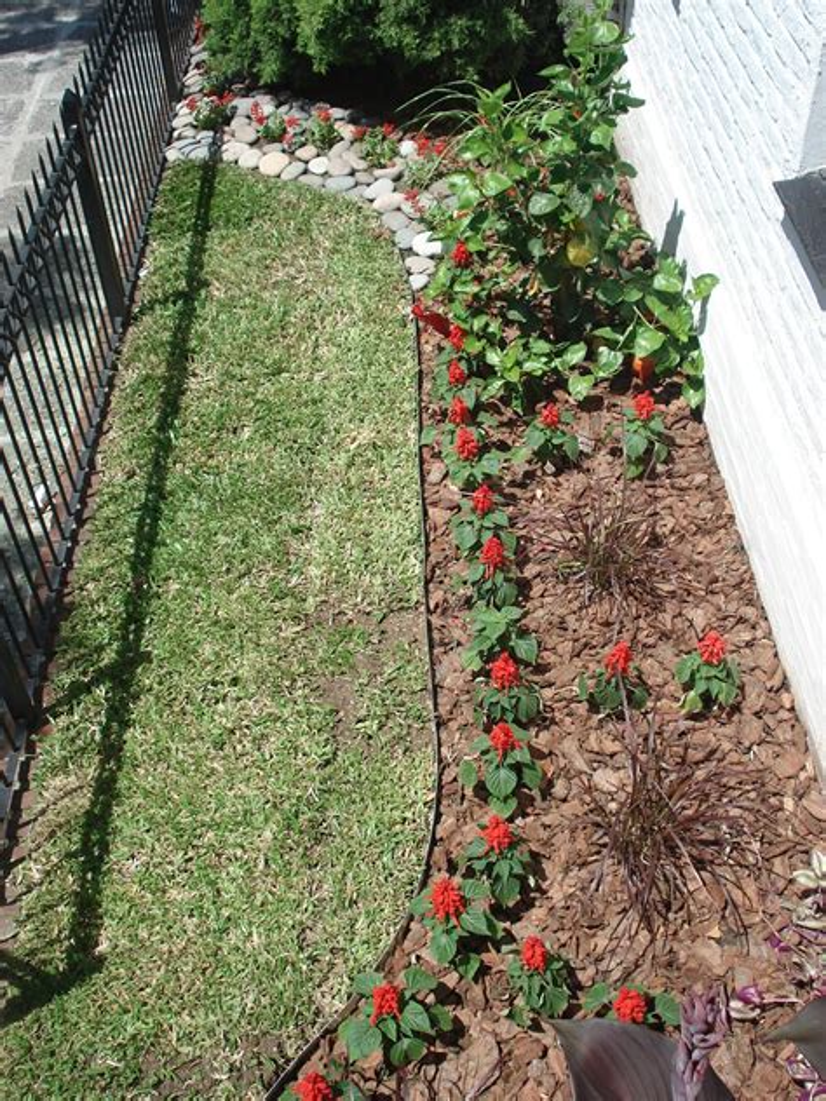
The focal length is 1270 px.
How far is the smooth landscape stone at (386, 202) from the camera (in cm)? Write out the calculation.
Edges: (372, 205), (404, 198)
Physical size ≈ 18.3 cm
Size in pixels = √((404 − 372)² + (205 − 198)²) = 33 px
Distance = focal length × physical size ÷ size in pixels = 1270 × 18.3 ÷ 33 = 704.3 cm
